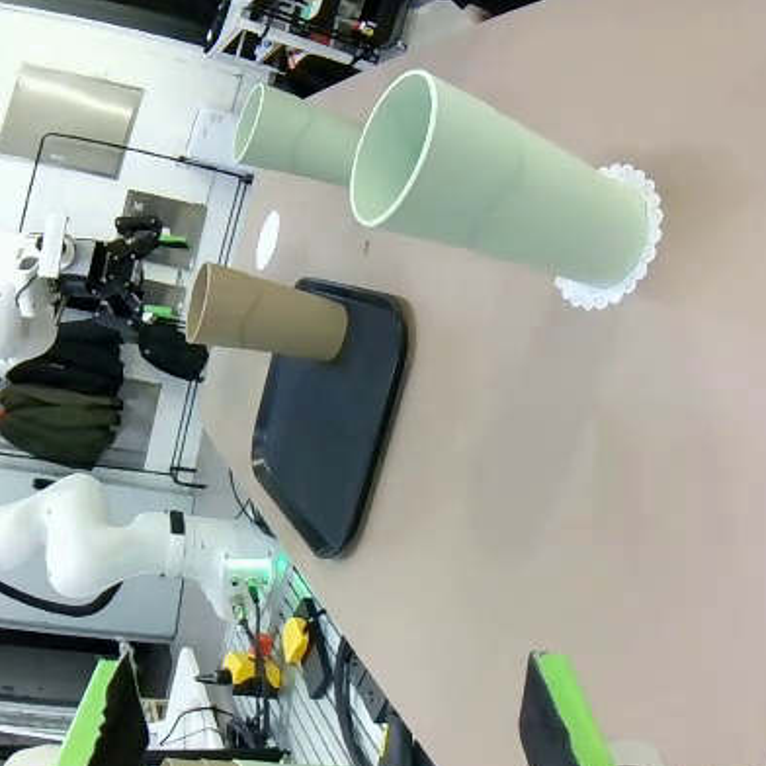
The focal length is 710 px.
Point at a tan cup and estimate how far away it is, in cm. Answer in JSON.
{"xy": [239, 309], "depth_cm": 68.5}
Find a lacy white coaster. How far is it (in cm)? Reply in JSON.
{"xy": [587, 296], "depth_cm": 41.5}
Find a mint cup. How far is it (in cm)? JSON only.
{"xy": [452, 172], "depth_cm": 31.0}
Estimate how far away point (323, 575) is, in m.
0.72
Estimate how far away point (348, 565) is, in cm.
66.8
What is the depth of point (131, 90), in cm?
401.9
